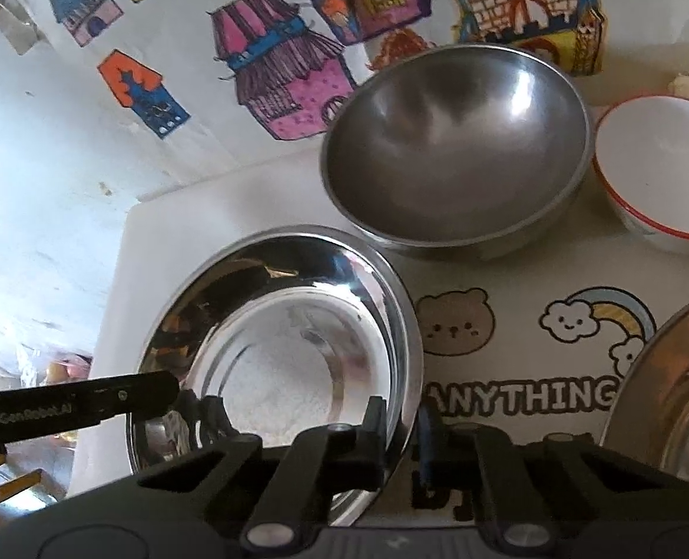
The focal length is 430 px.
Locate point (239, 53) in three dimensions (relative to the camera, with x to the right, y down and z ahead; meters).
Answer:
(-0.068, -0.137, 0.236)

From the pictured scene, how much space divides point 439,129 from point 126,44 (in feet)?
0.678

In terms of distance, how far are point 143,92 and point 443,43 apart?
20.2 cm

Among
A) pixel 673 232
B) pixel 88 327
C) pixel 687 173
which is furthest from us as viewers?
pixel 88 327

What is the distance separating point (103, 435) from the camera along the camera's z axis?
10.47 inches

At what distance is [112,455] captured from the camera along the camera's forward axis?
254mm

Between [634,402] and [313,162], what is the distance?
0.794 ft

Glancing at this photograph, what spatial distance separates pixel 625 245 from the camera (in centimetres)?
17.7

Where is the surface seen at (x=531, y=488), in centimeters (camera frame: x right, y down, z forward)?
(3.1, 3.5, 6.3)

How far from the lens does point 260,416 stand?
0.645 feet

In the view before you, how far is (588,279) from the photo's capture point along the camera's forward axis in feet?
0.587

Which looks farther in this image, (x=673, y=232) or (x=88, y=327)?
(x=88, y=327)

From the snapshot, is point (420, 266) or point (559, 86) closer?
point (559, 86)

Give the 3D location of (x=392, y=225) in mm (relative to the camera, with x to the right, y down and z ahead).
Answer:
(22, -25, 196)

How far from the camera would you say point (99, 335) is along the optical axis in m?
0.319

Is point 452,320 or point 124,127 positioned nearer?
point 452,320

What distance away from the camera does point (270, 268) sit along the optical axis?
0.713ft

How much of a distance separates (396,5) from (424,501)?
24.3 cm

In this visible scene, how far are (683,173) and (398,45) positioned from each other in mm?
167

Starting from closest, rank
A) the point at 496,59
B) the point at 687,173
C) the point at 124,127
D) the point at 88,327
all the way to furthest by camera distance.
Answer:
the point at 687,173
the point at 496,59
the point at 124,127
the point at 88,327

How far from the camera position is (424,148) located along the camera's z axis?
0.705 ft

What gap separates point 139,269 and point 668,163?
0.368m

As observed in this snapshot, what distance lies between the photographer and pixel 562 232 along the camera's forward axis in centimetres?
19.5
